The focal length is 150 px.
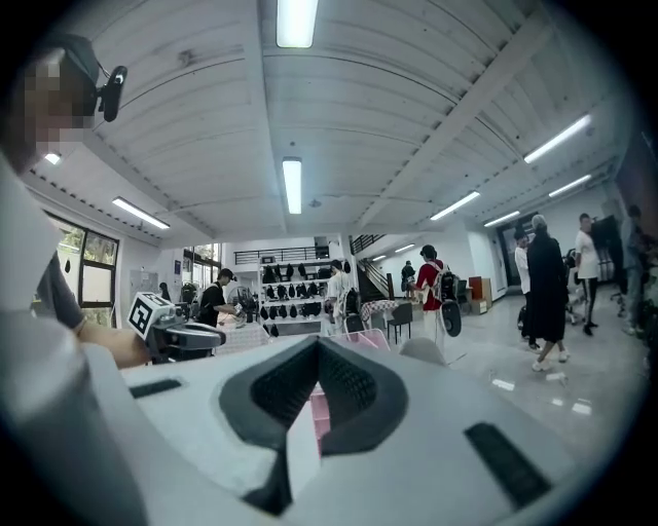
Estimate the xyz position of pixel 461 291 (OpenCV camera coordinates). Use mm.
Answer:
(3707, 756, 3353)

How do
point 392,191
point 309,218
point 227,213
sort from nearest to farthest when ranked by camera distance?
point 392,191 < point 227,213 < point 309,218

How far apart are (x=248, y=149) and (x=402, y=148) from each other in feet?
6.22

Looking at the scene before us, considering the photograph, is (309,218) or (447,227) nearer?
(309,218)

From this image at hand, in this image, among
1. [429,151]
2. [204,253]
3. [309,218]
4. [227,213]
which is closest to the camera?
[429,151]

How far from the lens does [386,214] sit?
353.9cm

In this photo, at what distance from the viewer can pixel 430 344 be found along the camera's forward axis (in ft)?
3.18

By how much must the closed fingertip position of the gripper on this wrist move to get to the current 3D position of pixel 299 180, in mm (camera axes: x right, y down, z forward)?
(-265, -1009, 1550)

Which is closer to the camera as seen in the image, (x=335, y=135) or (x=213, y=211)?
(x=335, y=135)

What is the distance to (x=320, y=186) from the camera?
237.5 cm

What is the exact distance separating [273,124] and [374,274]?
5513mm

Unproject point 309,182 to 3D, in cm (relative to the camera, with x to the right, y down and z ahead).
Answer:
(-20.7, -125.2, 224.0)

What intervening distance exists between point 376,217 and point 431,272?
224.7 cm

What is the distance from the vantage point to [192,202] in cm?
214.7

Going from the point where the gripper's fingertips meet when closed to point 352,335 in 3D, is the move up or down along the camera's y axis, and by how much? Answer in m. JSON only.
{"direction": "down", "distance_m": 0.250}

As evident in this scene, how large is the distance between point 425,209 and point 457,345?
306.0 cm

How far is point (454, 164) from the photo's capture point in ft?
5.83

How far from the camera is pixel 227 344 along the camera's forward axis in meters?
1.77

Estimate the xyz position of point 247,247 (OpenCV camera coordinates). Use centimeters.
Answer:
(-286.2, -60.9, 550.2)

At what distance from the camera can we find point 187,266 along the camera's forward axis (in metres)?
4.79

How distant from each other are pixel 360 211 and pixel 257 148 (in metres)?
2.46

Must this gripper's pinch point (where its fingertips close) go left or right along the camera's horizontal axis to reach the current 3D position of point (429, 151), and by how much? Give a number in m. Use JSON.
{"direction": "right", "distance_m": 1.323}

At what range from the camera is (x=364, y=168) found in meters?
2.02

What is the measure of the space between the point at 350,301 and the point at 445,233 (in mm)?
4166

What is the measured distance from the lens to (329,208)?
10.205 feet

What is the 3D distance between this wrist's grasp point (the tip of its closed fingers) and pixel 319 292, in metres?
3.13

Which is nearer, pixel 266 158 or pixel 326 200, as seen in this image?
pixel 266 158
